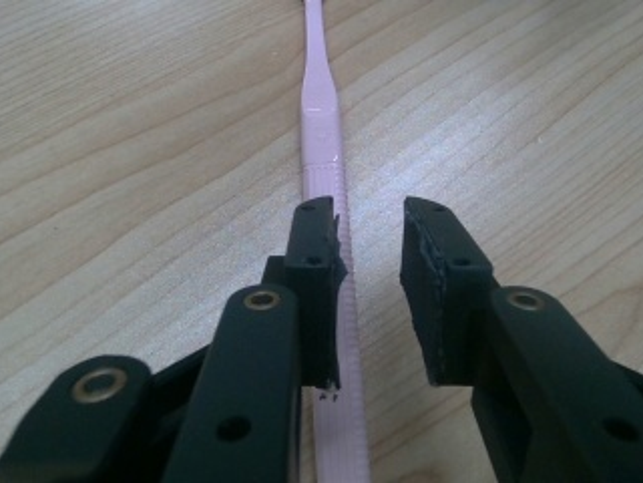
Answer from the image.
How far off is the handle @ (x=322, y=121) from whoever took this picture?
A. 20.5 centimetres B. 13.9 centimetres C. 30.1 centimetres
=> B
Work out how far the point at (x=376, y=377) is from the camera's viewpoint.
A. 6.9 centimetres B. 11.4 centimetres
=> B
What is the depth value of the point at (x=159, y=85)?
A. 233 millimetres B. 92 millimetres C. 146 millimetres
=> C
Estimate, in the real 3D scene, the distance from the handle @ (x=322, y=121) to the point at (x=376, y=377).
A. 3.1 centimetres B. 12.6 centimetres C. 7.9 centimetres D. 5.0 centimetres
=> C
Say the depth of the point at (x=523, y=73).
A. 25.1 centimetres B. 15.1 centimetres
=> B
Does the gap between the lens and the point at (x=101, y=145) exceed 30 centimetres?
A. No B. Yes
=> A
